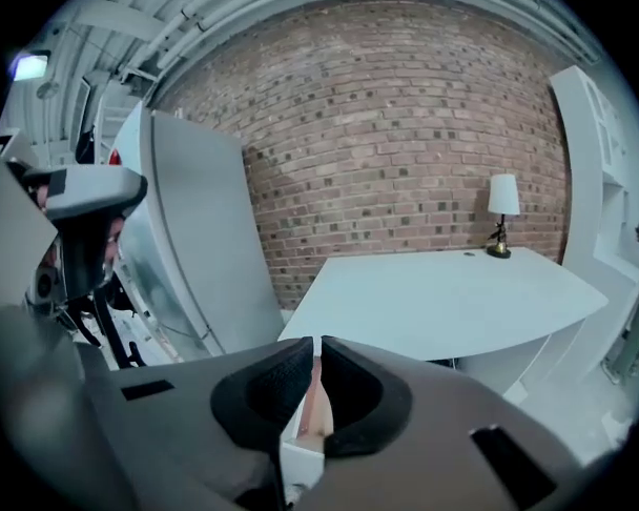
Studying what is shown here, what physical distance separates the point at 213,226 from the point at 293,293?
65.6 centimetres

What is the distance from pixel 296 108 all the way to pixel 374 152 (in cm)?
46.6

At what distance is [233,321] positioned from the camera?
2.047 feet

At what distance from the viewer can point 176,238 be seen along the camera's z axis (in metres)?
0.403

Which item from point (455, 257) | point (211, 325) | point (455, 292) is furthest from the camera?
point (455, 257)

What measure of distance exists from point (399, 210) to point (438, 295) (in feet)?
1.479

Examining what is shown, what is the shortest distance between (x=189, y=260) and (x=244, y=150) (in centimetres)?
70.5

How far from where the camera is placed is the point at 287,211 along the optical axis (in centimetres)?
84.8

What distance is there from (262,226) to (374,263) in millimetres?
671

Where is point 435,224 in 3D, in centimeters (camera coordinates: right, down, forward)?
(58.4, -15.4, 68.7)

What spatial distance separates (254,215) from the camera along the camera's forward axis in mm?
904

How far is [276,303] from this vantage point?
1.010 metres

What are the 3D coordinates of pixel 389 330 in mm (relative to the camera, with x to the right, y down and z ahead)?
(173, 187, 355)

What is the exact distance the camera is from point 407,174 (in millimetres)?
643

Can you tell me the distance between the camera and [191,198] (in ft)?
1.506

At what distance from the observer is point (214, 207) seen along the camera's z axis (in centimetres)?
56.8

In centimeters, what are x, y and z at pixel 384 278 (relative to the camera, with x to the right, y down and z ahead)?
(25.2, 8.9, 59.2)

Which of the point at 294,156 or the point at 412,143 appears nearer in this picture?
the point at 412,143

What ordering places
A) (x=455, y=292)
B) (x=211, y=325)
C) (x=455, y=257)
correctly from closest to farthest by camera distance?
(x=455, y=292)
(x=211, y=325)
(x=455, y=257)

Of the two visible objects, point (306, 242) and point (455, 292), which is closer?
point (455, 292)

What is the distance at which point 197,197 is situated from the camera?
48.0cm

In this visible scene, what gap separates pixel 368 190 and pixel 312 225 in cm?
33.7
